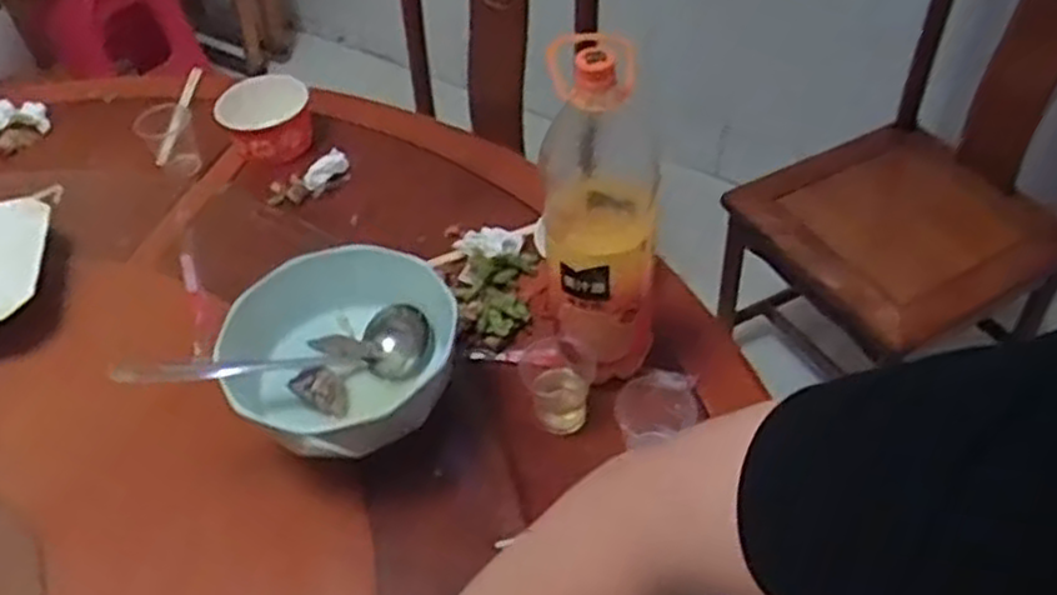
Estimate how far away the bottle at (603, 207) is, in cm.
75.8
